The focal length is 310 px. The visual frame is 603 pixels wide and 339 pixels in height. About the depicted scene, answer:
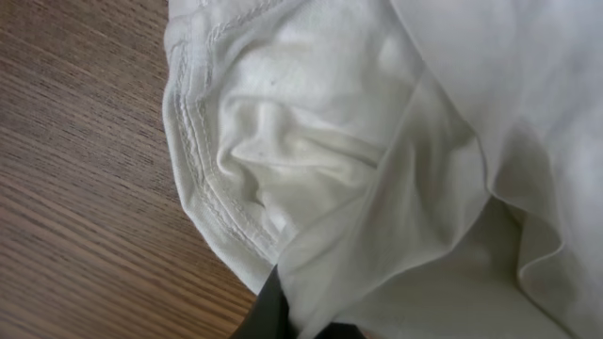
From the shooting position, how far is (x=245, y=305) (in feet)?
0.47

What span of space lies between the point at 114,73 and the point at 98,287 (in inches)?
4.17

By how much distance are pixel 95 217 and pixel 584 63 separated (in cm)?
18.4

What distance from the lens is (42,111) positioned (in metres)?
0.11

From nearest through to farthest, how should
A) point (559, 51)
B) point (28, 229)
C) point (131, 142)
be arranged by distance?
point (559, 51)
point (131, 142)
point (28, 229)

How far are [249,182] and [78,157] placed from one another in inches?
2.72

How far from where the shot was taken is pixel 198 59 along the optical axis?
0.314ft

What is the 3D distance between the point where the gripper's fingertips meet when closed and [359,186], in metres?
0.04

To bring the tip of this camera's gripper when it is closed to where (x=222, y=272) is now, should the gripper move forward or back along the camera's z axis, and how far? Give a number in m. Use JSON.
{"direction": "forward", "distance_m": 0.041}

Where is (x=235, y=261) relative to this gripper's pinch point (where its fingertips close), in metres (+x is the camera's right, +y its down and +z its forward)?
(-0.026, 0.003, 0.027)

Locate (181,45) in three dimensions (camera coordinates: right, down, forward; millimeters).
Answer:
(-38, -39, 95)

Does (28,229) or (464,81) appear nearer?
(464,81)

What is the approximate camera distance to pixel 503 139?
0.10 m

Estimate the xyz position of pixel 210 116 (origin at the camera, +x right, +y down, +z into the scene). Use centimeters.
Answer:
(-3.1, -1.9, 10.4)

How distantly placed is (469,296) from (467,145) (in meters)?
0.06

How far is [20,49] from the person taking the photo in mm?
102

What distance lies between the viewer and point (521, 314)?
0.12 metres

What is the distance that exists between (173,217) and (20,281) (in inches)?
3.78

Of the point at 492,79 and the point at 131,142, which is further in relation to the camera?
the point at 131,142

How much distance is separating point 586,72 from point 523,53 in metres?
0.02

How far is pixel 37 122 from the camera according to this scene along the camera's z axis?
0.11 m

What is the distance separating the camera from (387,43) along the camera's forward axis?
9.1 cm

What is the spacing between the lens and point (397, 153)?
0.10 m

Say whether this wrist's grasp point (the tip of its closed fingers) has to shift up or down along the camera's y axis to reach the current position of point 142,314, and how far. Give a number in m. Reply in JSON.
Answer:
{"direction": "down", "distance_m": 0.039}

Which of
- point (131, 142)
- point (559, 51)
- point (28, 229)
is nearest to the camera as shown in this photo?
point (559, 51)

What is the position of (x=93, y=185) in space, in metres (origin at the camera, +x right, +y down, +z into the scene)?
(-0.084, 0.006, 0.123)

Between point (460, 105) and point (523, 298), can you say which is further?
point (523, 298)
